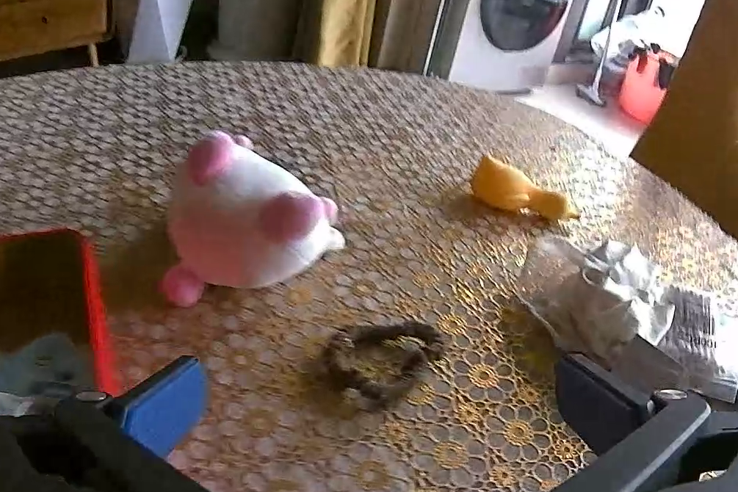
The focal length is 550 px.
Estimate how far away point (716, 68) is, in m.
0.75
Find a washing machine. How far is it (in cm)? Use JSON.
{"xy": [528, 12], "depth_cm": 191.9}
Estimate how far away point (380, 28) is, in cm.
166.6
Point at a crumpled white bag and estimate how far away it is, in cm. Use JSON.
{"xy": [601, 299], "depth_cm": 36.4}
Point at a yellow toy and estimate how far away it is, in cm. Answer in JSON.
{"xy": [513, 189], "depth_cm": 48.7}
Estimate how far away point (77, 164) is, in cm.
43.4
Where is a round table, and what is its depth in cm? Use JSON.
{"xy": [21, 159], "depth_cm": 42.2}
